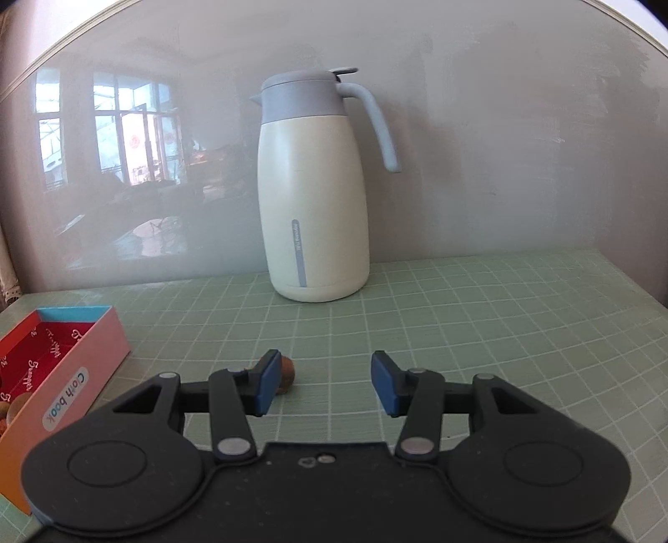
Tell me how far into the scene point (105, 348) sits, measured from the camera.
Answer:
251 mm
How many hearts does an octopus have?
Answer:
Three
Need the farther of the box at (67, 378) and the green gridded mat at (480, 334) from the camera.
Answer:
The green gridded mat
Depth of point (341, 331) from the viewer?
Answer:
307 mm
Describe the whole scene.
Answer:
A cream-colored jug with a grayish-blue top and handle stands near a shiny gray wall that reflects a bright window. To the left is an open pink and orange box with a red wrapper and brown round items inside, and a small brown object rests behind the gripper's left finger. The black gripper with blue-tipped fingers spreads across the bottom of the view.
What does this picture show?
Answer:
A black gripper faces a table with a green grid-patterned covering, where a tall jug, a colorful open box and a small round brown object sit in front of a glossy wall.
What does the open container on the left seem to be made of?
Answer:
Cardboard or stiff paper
